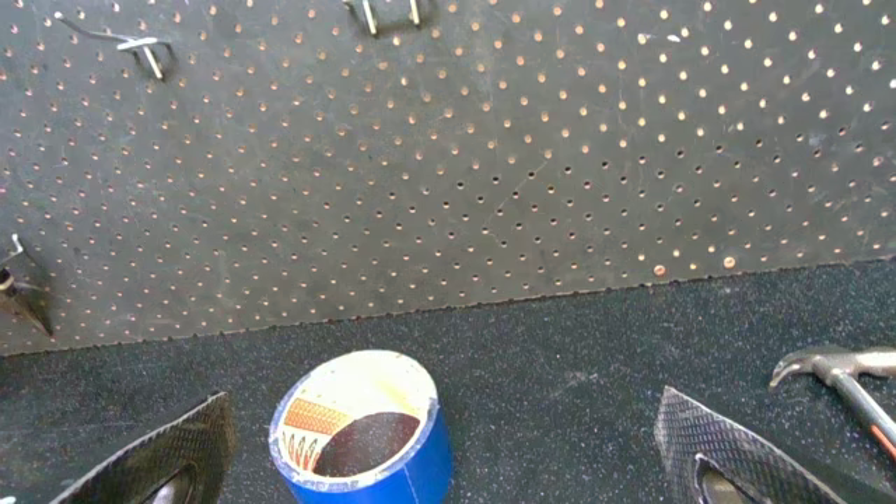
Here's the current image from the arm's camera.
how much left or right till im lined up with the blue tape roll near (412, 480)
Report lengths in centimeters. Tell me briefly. Probably 1.7cm left.
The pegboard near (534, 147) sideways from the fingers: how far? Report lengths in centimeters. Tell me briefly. 5.6cm right, roughly.
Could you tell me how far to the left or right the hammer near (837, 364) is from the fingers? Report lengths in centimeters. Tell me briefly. Best guess: 21.7cm right.
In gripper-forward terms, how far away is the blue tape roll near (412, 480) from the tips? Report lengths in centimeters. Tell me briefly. Estimated 6.5cm.
